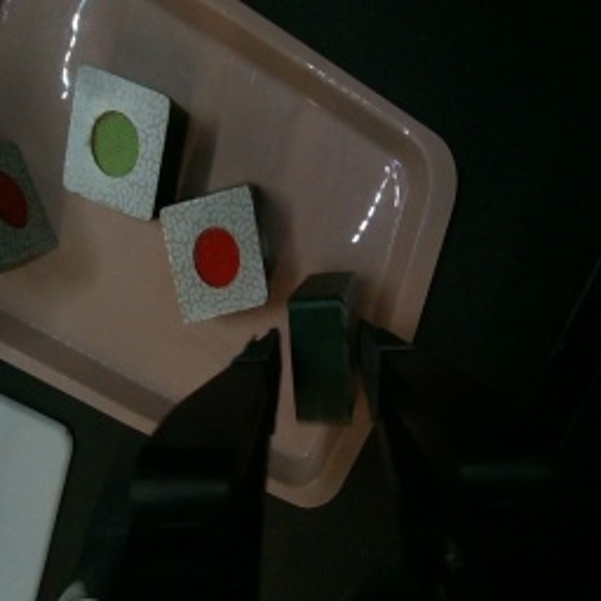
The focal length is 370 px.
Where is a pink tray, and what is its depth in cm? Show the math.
Pixel: (348, 179)
Edge pixels: (50, 215), (447, 215)
Size in the image = 447 - 50 = 397 px
Actual size ~ 18.2 cm
Distance = focal length * actual size / size in the image = 370 * 18.2 / 397 = 17.0 cm
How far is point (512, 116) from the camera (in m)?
0.159
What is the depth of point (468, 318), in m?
0.178
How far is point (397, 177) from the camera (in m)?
0.165
